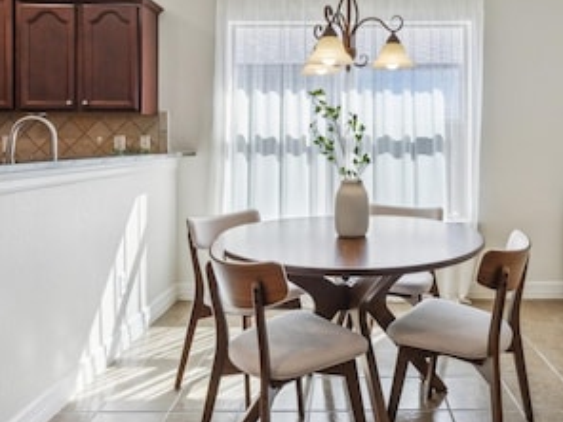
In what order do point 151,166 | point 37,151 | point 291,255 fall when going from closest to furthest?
1. point 291,255
2. point 151,166
3. point 37,151

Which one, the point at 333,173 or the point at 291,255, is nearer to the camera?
the point at 291,255

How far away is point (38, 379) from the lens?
2.36 m

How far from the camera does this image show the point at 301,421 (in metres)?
2.25

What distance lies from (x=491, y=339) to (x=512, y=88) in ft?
8.32

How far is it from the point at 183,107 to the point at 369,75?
4.77 ft

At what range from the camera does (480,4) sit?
3.41 metres

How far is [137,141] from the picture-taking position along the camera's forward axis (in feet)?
13.0

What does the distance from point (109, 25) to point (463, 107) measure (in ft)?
8.51

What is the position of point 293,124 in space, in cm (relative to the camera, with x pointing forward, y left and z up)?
(374, -11, 67)

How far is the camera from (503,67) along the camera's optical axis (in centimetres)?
354

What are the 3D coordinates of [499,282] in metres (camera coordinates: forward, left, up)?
(1.65, -0.74, -0.24)

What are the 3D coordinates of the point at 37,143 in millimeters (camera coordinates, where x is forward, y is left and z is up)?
(4036, 1797, 542)

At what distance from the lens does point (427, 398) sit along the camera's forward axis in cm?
233

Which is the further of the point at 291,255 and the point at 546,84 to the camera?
the point at 546,84

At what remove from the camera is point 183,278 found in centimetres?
406

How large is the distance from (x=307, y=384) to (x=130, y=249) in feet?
4.40

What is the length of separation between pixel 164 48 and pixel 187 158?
2.83 ft

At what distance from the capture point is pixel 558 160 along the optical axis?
3582 millimetres

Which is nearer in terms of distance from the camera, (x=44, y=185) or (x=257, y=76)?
(x=44, y=185)

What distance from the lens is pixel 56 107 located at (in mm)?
3632

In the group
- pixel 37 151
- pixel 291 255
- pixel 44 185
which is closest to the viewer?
pixel 291 255

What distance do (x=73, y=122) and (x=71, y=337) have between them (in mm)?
1962
